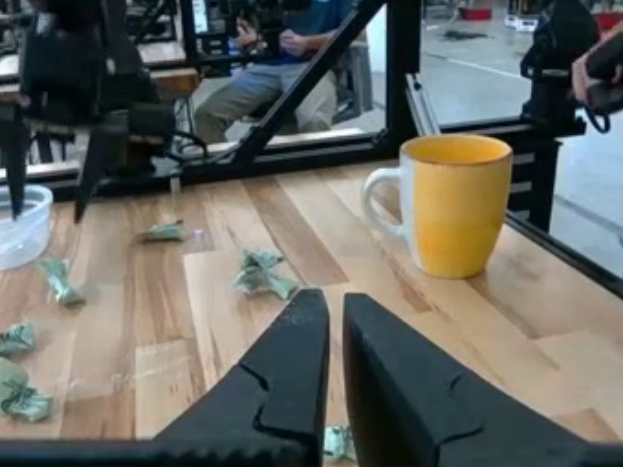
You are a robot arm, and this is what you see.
camera-to-table at 136,326 distance - 44.8 centimeters
viewer distance to the point at 338,213 - 63.4 centimeters
the point at 132,286 distance to camera - 50.7 centimeters
camera proximity the point at 385,438 vs the point at 526,138 - the point at 385,438
